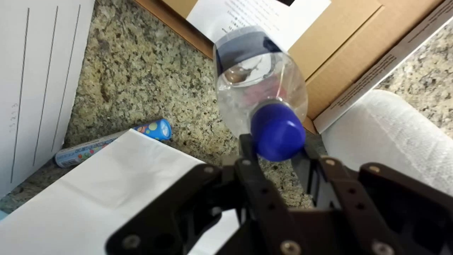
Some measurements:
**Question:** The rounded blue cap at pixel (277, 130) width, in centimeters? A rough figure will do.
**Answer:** Maybe 3 cm.

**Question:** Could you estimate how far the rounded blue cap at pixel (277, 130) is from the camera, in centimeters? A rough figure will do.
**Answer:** I'd say 15 cm.

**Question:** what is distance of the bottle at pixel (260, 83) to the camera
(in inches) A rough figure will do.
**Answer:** 7 in from the camera.

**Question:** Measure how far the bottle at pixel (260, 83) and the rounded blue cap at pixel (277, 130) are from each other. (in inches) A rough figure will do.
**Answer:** Best guess: 2 in.

